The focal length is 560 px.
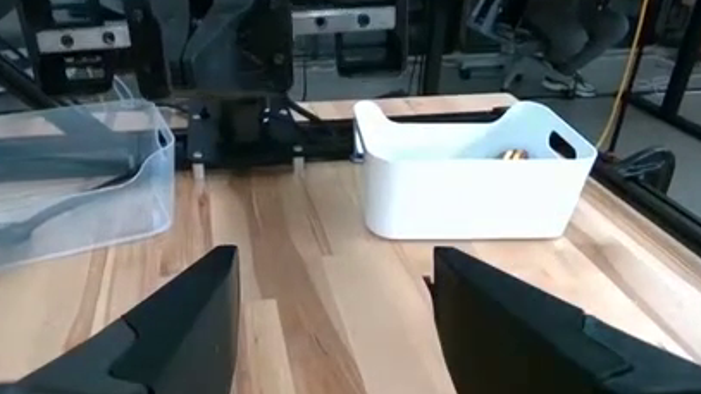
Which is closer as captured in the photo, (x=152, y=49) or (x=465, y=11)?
(x=152, y=49)

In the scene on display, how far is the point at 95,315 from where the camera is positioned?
388 millimetres

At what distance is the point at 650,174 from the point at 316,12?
46.9cm

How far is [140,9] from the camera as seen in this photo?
0.759 feet

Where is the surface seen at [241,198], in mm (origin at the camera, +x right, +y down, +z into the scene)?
(-108, 1, 544)

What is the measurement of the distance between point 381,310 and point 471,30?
3.468 metres

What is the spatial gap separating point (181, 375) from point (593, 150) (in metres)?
0.480

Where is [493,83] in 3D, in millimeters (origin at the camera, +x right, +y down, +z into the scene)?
(849, -690, 3450)

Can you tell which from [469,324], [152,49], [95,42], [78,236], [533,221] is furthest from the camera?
[533,221]

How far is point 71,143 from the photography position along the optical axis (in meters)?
0.530

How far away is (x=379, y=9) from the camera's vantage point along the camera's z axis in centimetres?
26.5

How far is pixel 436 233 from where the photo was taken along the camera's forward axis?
1.626ft

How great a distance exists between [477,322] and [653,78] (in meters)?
3.965

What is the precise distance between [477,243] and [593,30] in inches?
119.25

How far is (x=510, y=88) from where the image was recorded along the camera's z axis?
340.8 cm

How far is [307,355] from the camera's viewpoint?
1.229 feet

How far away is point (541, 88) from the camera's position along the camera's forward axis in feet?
11.269

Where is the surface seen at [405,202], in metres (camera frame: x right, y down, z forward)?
(0.044, 0.004, 0.474)

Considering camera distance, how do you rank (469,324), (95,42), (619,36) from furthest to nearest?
(619,36)
(95,42)
(469,324)

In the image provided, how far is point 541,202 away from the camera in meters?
0.489

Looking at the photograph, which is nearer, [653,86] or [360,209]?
[360,209]

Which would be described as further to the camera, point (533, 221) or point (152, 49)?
point (533, 221)
